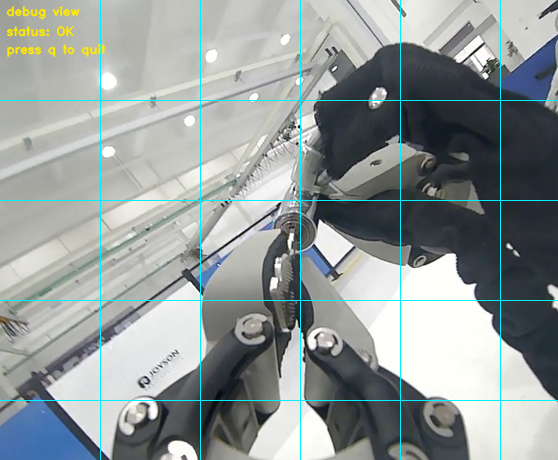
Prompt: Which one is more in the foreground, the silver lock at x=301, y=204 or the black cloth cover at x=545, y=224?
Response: The black cloth cover.

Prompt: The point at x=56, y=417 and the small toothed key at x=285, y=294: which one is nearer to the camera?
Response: The small toothed key at x=285, y=294.

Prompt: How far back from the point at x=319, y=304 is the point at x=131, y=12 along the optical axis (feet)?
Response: 11.4 feet.

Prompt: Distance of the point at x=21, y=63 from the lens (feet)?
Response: 10.2 feet.

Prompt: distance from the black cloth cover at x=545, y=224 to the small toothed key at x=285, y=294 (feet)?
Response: 0.3 feet.

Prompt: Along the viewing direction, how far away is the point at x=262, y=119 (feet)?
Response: 22.3 feet.

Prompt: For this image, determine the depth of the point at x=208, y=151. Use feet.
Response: 21.0 feet.

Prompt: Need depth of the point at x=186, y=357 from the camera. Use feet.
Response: 8.7 feet.

